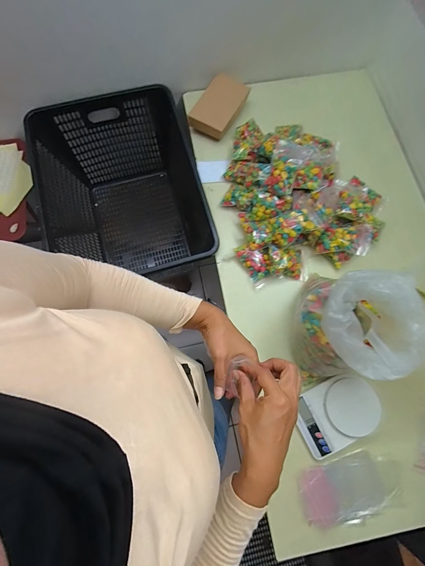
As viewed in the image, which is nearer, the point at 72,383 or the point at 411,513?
the point at 72,383

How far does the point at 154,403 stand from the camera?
0.253 meters

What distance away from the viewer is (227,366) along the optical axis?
0.399m

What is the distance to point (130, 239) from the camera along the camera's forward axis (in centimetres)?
103.5

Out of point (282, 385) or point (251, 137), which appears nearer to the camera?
point (282, 385)

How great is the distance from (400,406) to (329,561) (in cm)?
98.4

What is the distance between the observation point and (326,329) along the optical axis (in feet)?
1.536

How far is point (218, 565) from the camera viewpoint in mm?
308

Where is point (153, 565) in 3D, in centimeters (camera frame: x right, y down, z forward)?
(-4.2, 20.0, 19.5)

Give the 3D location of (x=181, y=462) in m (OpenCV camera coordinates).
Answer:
(-0.027, 0.158, 0.241)

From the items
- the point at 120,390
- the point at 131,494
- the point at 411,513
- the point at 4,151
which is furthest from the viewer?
the point at 4,151

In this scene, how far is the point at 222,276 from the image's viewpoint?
708 mm

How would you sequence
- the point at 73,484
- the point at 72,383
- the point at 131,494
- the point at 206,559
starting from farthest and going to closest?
the point at 206,559
the point at 72,383
the point at 131,494
the point at 73,484

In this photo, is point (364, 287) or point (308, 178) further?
point (308, 178)

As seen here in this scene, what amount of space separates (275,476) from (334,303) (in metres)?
0.269

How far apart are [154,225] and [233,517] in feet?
3.023

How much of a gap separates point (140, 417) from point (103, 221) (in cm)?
95.8

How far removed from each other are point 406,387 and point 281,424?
1.519ft

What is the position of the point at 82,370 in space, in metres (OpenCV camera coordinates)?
(-0.104, 0.070, 0.220)

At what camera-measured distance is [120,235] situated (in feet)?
3.407

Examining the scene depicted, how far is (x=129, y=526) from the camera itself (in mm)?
173

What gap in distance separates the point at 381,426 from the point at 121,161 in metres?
1.115

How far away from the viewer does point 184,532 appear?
224 mm
